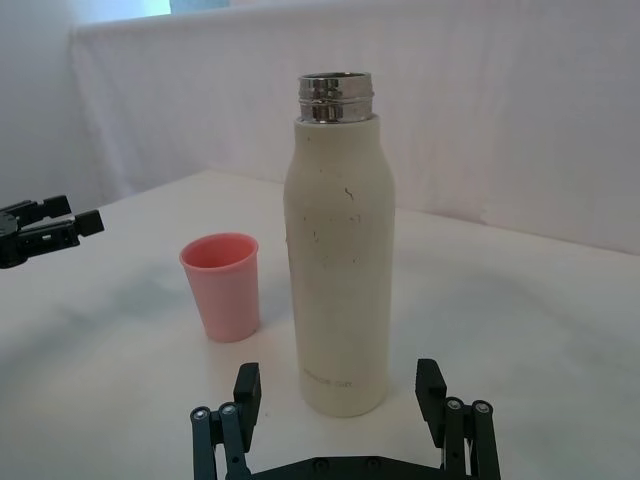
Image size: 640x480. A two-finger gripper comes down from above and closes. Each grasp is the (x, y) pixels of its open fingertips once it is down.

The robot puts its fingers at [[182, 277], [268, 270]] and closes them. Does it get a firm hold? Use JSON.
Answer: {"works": true}

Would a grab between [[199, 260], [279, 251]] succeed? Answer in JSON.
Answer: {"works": false, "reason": "slips"}

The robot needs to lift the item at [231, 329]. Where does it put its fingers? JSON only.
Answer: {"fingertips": [[173, 287], [272, 268]]}

